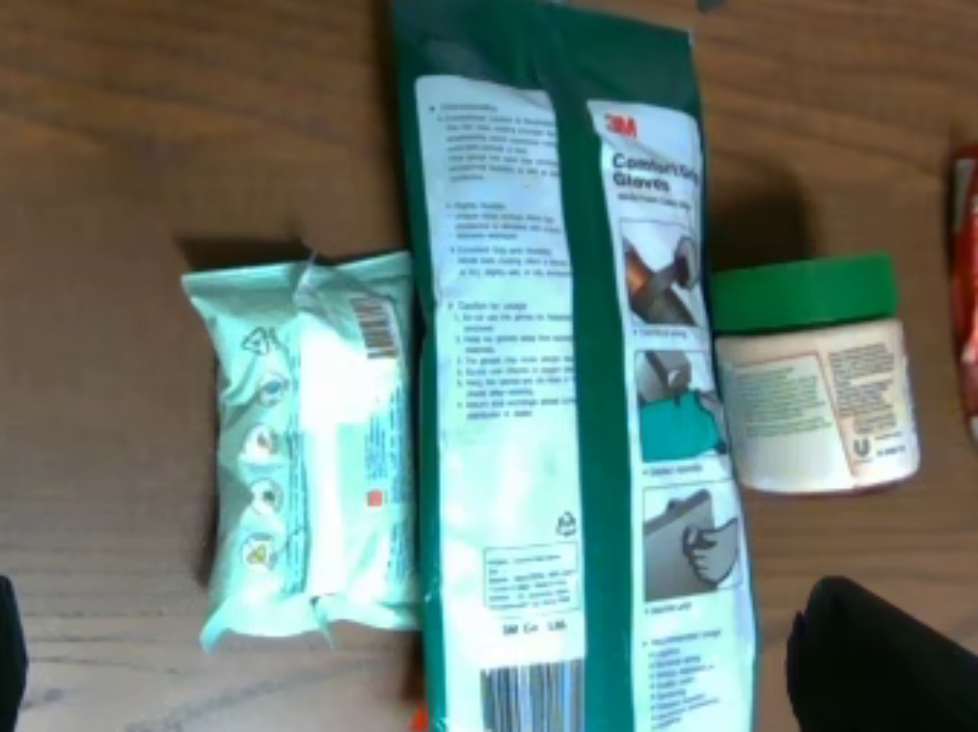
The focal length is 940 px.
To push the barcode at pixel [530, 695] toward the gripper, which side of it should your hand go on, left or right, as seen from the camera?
right

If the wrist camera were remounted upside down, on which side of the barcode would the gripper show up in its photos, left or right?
right

